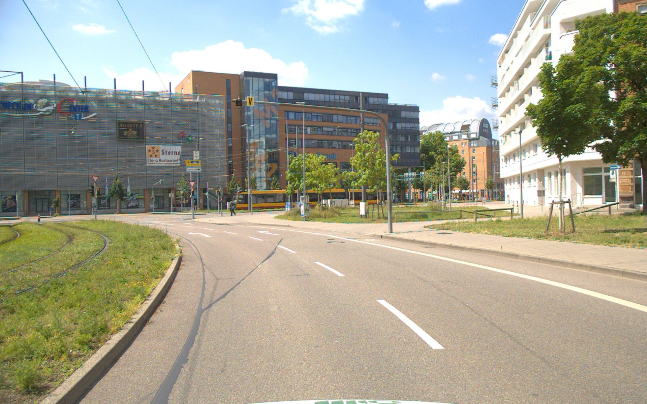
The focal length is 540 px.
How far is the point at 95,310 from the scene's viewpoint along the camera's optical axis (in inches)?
285

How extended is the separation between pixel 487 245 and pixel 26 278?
13.0 m

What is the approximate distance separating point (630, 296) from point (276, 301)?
18.4 feet

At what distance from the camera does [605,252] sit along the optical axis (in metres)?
13.7

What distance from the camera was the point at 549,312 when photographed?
754 centimetres

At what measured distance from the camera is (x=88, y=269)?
12.4m

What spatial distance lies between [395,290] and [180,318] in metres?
3.98

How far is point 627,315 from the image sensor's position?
23.7 feet

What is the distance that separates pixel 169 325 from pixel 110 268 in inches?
242

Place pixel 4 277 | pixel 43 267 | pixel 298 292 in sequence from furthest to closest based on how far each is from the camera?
1. pixel 43 267
2. pixel 4 277
3. pixel 298 292

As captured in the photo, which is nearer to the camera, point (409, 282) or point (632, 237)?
point (409, 282)

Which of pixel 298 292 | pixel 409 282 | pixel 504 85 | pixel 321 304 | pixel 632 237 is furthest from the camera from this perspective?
pixel 504 85

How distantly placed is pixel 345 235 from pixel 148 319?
19.9 m

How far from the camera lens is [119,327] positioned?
20.4 ft

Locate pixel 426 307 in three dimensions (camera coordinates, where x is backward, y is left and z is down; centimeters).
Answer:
(-805, -144, 153)

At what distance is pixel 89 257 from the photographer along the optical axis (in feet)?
53.0

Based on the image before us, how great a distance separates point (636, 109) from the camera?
27342 millimetres

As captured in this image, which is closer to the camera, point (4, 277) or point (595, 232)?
point (4, 277)

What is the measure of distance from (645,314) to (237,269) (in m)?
8.66

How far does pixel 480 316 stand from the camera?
7329 mm

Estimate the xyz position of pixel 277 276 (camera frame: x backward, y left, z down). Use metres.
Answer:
(-11.71, 1.09, 1.61)

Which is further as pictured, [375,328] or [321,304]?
[321,304]

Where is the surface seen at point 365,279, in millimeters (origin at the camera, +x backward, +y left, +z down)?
(-11152, -756, 1584)
